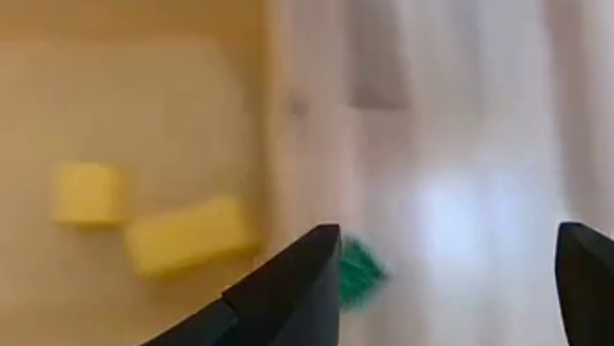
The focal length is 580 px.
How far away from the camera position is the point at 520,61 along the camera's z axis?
354mm

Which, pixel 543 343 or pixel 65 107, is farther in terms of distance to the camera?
pixel 65 107

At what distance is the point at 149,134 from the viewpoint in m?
0.357

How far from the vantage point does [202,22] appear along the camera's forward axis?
1.106 ft

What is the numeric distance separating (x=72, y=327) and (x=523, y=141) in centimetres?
28.3

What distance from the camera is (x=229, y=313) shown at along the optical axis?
0.073m

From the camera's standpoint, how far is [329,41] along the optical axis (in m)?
0.364

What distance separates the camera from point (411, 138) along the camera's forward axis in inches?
13.88

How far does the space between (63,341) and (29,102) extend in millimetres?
139

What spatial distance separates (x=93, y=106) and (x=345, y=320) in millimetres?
195

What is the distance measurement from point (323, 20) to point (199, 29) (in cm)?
7.7

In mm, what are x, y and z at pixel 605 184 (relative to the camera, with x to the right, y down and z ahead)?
(188, 8, 340)

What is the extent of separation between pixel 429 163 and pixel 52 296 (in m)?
0.227

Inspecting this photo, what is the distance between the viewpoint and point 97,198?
0.331 metres

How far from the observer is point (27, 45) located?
36.0 cm

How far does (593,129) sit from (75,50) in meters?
0.322

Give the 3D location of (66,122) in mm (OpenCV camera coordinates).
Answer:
(-139, -30, 361)

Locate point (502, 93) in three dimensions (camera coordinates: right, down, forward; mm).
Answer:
(124, -51, 352)

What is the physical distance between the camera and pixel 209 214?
32.2 centimetres
